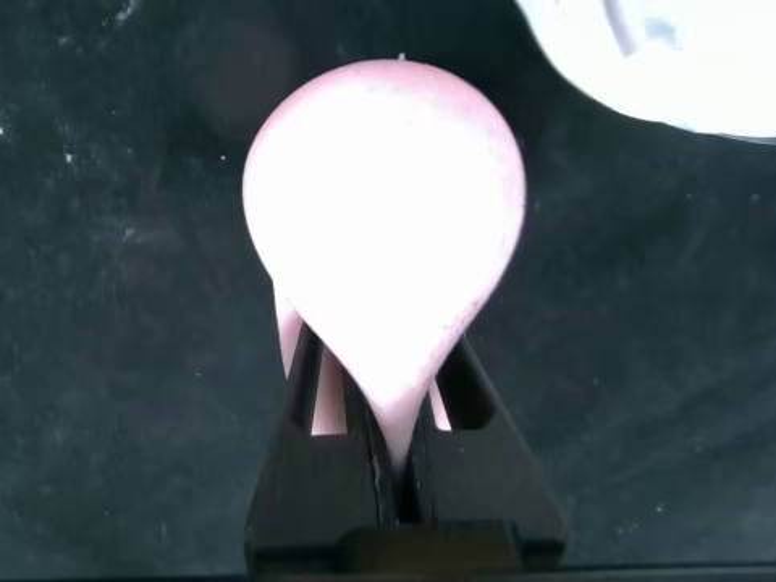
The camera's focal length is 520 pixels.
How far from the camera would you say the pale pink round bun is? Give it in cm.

8.2

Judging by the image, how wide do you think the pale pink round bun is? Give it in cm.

4.4

